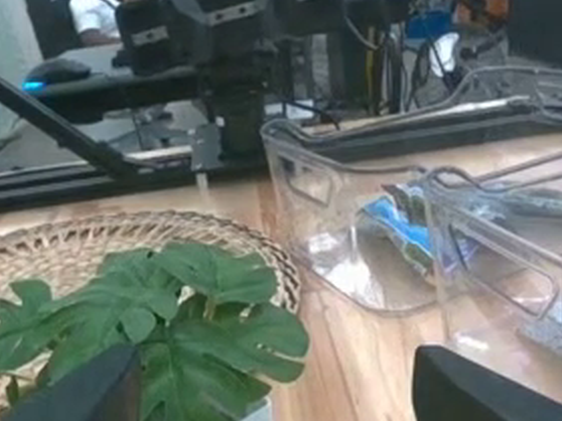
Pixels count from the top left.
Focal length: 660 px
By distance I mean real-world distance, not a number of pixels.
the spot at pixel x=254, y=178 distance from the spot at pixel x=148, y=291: 521 mm
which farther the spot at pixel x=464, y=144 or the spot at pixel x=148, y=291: the spot at pixel x=464, y=144
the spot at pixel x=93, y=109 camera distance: 1206 mm
